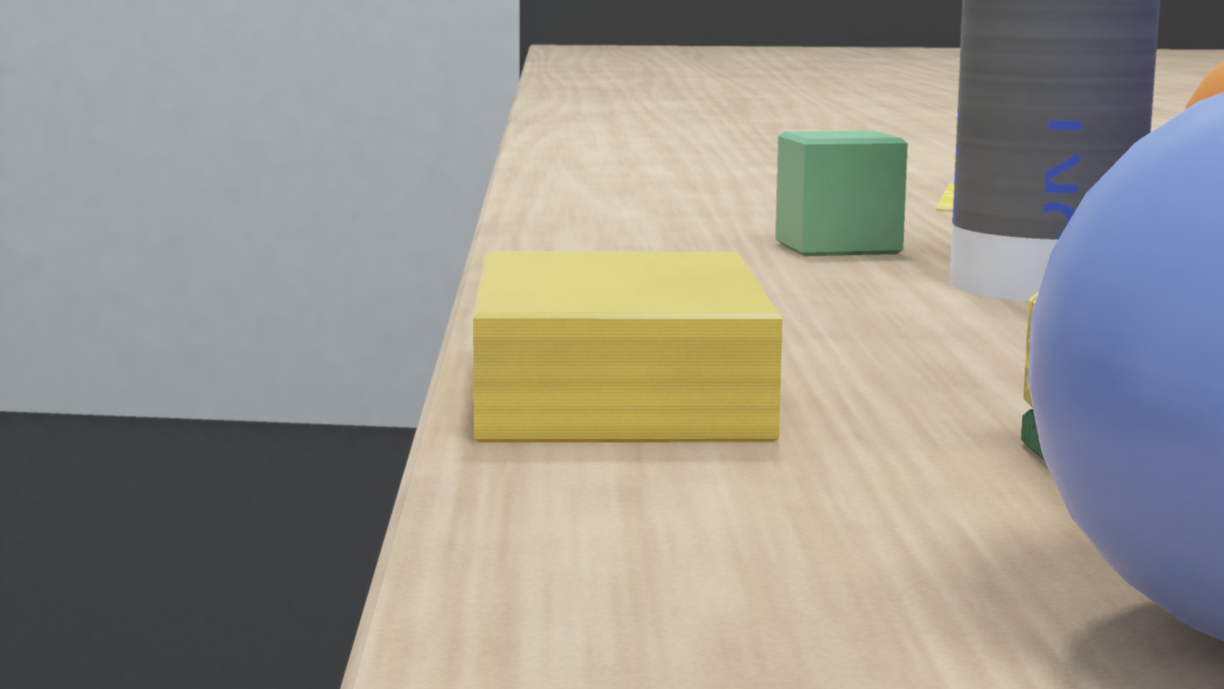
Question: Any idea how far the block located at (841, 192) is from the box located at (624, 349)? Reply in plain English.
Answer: My estimate is 0.207 metres.

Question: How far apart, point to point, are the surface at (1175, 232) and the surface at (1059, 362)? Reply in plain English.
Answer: It comes to 0.020 metres.

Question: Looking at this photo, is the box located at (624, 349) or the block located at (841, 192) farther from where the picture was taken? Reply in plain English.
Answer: The block is further.

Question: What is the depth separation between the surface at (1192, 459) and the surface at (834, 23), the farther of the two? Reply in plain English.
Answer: Close to 1.591 metres.

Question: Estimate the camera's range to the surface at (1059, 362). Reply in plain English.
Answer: About 0.197 metres.

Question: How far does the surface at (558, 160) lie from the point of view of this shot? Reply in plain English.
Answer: Roughly 0.728 metres from the viewpoint.

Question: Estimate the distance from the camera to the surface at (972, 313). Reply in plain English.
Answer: Somewhere near 0.413 metres.

